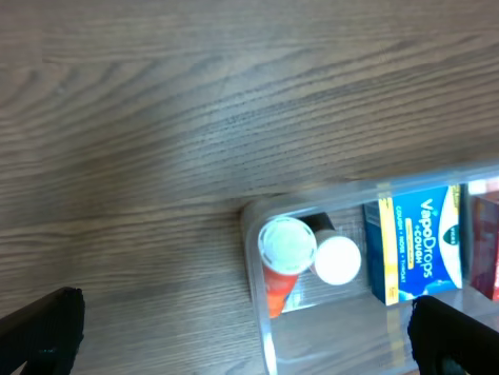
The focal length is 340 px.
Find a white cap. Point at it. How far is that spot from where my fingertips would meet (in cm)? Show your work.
Where the fingertips would meet: at (242, 307), depth ≈ 9.5 cm
White cap: at (287, 242), depth ≈ 19.8 cm
Ahead = object depth - fingertip depth = 19.8 - 9.5 = 10.3 cm
Right of the fingertips ≈ 2.5 cm
Down from the fingertips ≈ -0.1 cm
Total distance = sqrt(ahead^2 + right^2 + down^2) = sqrt(10.3^2 + 2.5^2 + (-0.1)^2) = 10.6 cm
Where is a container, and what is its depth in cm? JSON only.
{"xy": [336, 334], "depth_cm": 30.2}
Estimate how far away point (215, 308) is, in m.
0.315
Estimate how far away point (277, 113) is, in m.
0.304
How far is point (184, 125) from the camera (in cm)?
29.1
